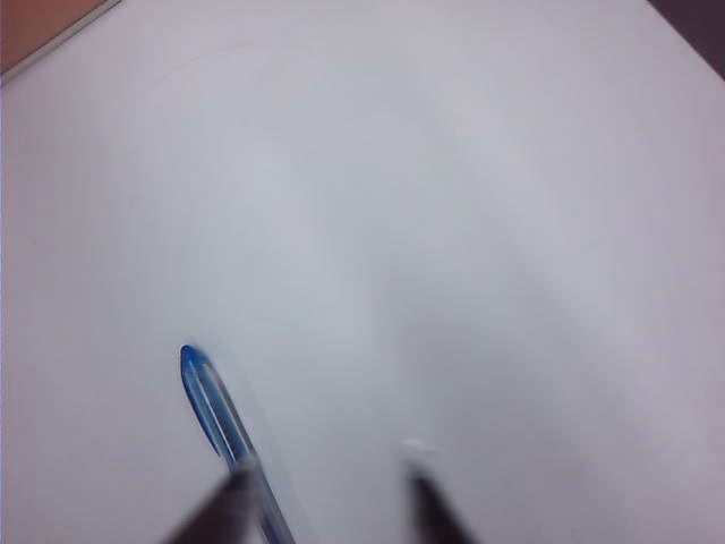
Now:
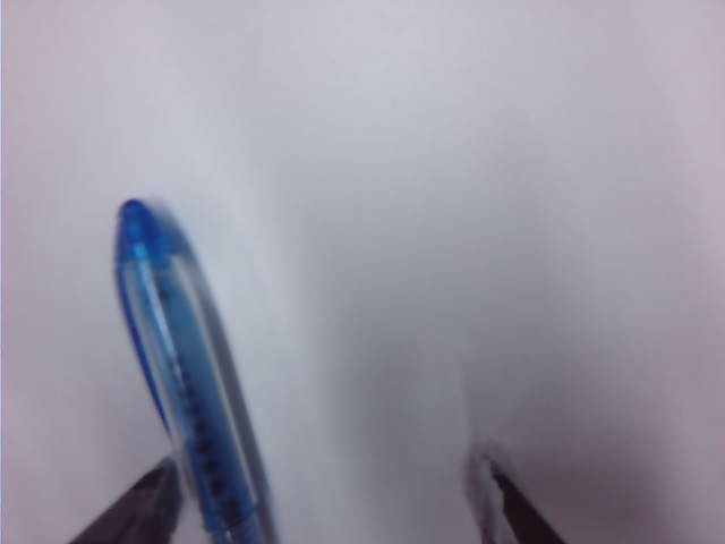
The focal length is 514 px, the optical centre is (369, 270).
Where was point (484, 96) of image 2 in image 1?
[325, 312]
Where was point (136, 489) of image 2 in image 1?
on the gripper
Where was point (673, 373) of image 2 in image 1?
[398, 394]
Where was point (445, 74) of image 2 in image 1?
[313, 306]
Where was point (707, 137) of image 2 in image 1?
[391, 316]
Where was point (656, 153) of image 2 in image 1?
[377, 323]
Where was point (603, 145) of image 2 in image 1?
[362, 322]
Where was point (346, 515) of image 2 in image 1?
[294, 476]
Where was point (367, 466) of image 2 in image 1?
[300, 452]
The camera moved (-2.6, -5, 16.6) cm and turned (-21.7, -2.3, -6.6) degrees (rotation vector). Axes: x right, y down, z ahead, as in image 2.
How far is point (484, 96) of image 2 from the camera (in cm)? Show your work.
Match in image 1: (325, 312)
Lens distortion: small
With the camera's turn undone = (325, 312) rotated by (21.7, 2.3, 6.6) degrees = (351, 109)
Disparity in x = 351 - 484 = -133 px
Pixels from centre = 351 - 369 = -18 px
Depth = (focal length * move right - pixels from centre * move ahead) / disparity = (514 * (-2.6) - (-18) * 16.6) / (-133) = (-1336.4 - (-298.8)) / (-133) = -1037.6 / (-133) = 7.8 cm
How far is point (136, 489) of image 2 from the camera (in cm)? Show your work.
Match in image 1: it moves with the camera, so can't triangulate
Estimated depth: about 8.7 cm
